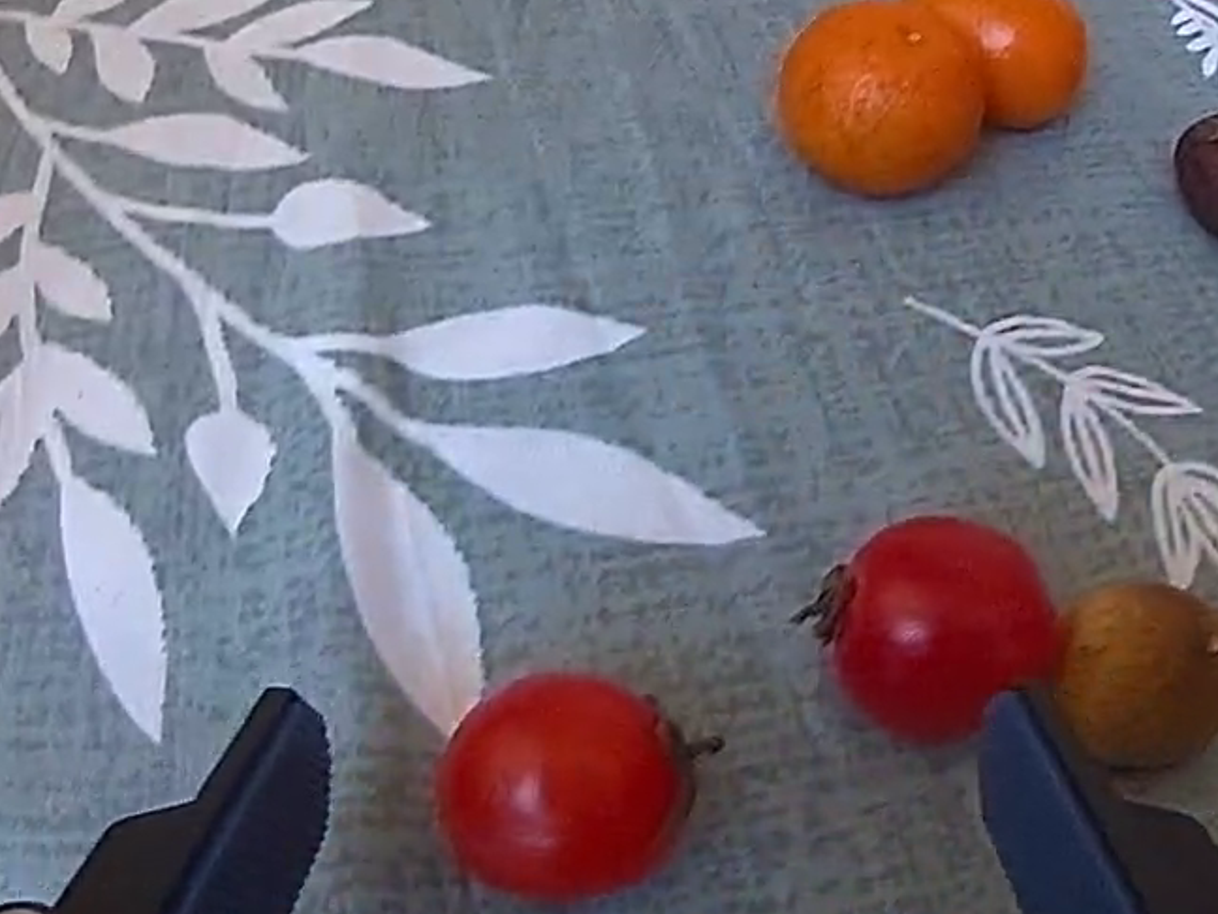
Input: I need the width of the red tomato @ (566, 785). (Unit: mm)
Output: 27 mm.
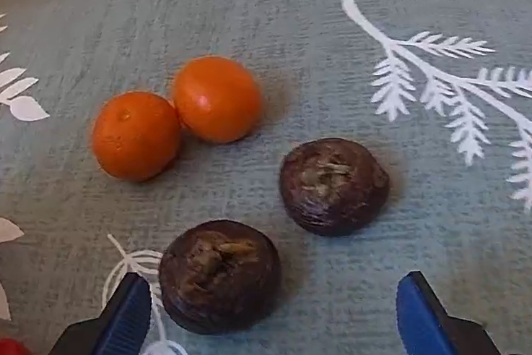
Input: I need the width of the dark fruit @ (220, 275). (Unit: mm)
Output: 40 mm.
